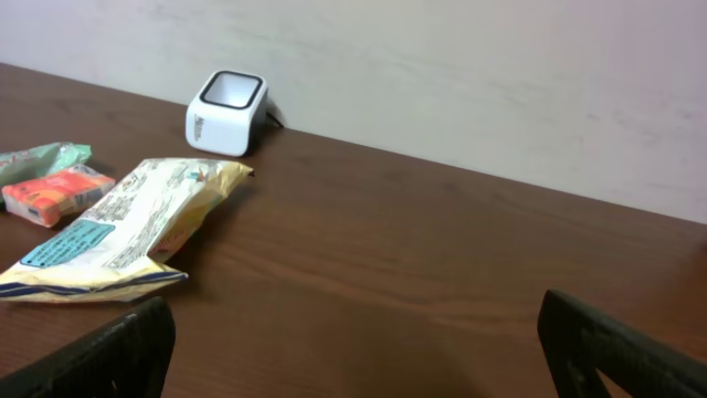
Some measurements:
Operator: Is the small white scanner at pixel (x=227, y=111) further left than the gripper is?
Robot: yes
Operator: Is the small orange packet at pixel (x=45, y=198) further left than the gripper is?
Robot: yes
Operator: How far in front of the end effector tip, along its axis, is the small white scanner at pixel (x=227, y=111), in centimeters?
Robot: 41.5cm along the approach axis.
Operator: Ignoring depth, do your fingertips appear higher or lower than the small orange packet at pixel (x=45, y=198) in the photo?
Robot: The fingertips are lower in the photo.
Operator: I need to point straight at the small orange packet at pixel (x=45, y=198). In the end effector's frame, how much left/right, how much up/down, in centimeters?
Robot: The gripper should go 27.1cm left and 6.0cm down.
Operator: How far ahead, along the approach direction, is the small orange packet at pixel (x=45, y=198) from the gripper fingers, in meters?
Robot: Close to 0.211m.
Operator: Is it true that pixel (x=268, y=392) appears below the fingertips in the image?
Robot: Yes.
